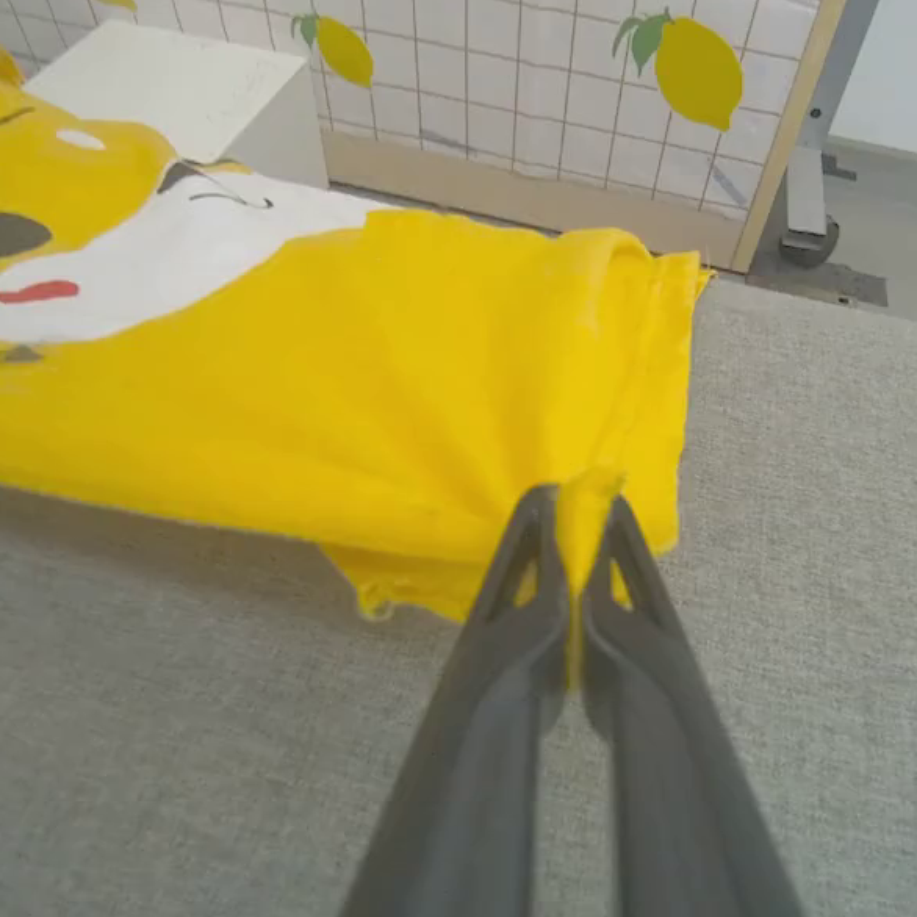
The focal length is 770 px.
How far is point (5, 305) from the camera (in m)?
0.223
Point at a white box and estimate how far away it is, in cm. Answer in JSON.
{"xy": [186, 86], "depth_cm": 70.9}
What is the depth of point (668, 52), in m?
0.667
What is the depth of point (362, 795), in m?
0.153
